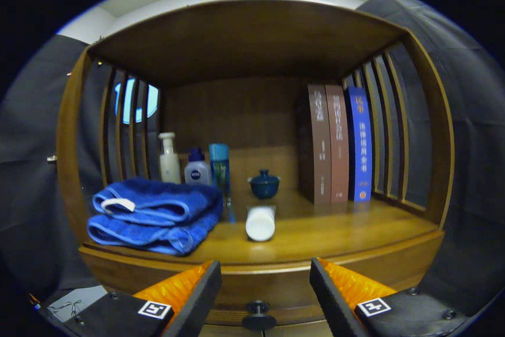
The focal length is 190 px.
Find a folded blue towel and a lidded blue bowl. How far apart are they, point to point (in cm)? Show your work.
Folded blue towel: at (152, 215), depth ~ 20.4 cm
Lidded blue bowl: at (264, 185), depth ~ 40.2 cm
Difference in the image plane ~ 14.4 cm
Depth difference = 40.2 - 20.4 = 19.8 cm
Distance = sqrt(difference in the image plane**2 + depth difference**2) = sqrt(14.4**2 + 19.8**2) = 24.5 cm
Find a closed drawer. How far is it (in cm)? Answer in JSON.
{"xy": [273, 296], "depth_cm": 16.5}
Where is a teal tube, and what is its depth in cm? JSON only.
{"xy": [220, 164], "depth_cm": 37.3}
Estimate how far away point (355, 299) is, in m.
0.075
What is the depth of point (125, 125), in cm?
31.1
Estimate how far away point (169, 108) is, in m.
0.471
